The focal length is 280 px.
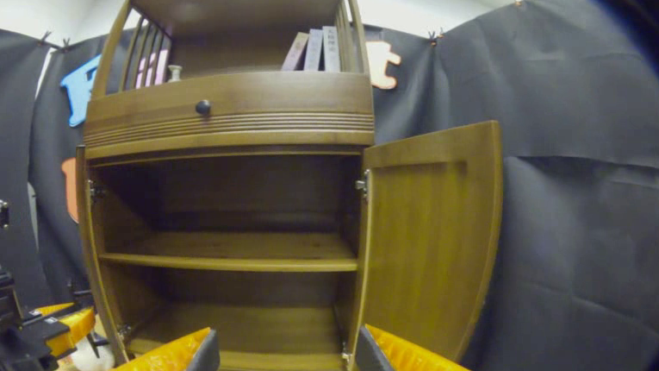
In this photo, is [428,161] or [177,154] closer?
[428,161]

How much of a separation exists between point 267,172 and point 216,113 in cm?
40.2

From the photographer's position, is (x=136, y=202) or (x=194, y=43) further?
(x=194, y=43)

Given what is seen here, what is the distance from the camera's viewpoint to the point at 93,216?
1.342 ft

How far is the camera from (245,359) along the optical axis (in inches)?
19.01

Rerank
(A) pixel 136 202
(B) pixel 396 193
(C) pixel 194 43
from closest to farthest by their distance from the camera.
(B) pixel 396 193 → (A) pixel 136 202 → (C) pixel 194 43

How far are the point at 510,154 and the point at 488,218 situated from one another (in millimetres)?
803

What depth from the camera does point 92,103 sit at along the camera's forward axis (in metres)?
0.386

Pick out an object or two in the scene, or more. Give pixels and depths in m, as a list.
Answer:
- shoe cabinet (231,116): 0.432 m

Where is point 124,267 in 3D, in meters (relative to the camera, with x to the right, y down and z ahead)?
(-0.504, 0.214, 0.509)

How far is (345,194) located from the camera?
71.2 centimetres

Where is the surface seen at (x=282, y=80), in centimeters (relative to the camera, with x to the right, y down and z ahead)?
(-7.5, -21.3, 44.9)

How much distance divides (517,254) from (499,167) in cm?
77.2

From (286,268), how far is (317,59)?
61.0 cm

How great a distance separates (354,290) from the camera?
48.3 centimetres

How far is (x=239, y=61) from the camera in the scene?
84.4 centimetres

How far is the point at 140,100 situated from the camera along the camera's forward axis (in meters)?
0.408

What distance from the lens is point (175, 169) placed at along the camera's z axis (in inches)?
29.95
